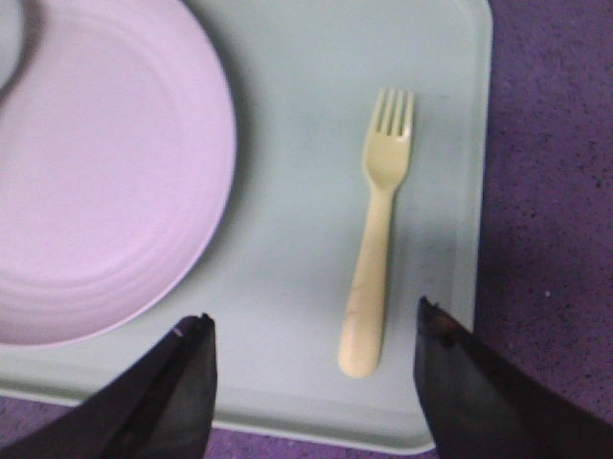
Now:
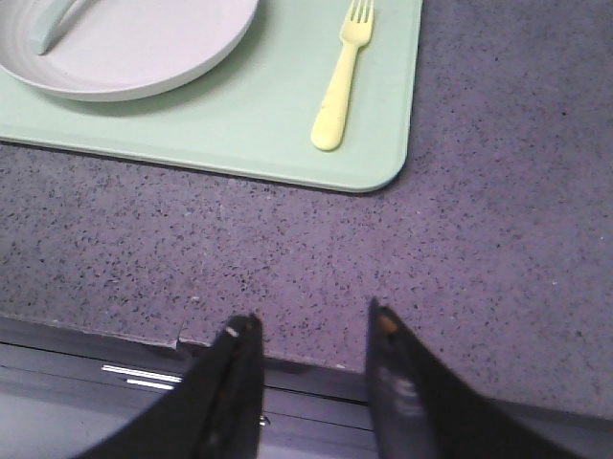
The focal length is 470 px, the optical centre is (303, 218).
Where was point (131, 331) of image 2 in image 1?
out of view
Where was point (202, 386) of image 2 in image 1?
on the gripper
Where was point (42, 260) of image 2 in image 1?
out of view
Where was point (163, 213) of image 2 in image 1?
out of view
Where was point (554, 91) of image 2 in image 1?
out of view
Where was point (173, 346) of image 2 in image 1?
out of view
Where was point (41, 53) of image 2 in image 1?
out of view
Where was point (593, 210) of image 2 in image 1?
out of view
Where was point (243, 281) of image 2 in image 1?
out of view
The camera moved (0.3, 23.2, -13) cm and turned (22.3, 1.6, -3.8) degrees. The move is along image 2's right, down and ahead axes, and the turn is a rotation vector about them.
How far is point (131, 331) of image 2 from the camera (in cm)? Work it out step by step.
Match in image 1: out of view, so can't triangulate
Estimated depth ≈ 28.3 cm
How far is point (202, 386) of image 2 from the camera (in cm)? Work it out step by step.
Match in image 1: it moves with the camera, so can't triangulate
Estimated depth ≈ 8.0 cm
